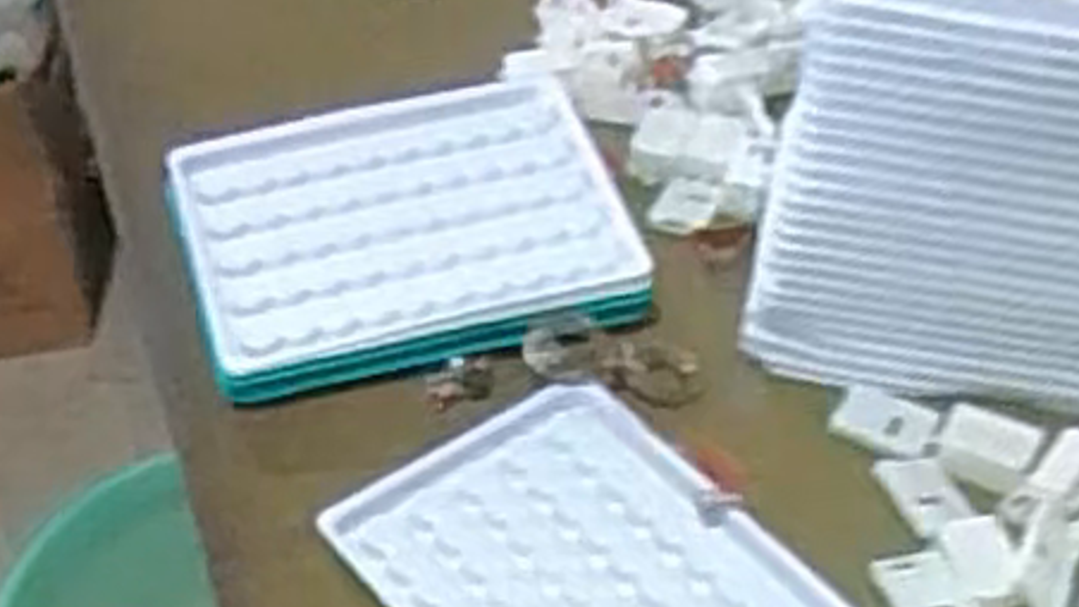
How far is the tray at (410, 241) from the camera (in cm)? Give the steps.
Edge pixels: (190, 283), (618, 187)
Actual span ≈ 13.6 cm
Apparent span = sqrt((618 - 190)^2 + (283 - 187)^2) = 439 px
Focal length ≈ 1690 px
Depth = focal length * actual span / apparent span = 1690 * 13.6 / 439 = 52.4 cm
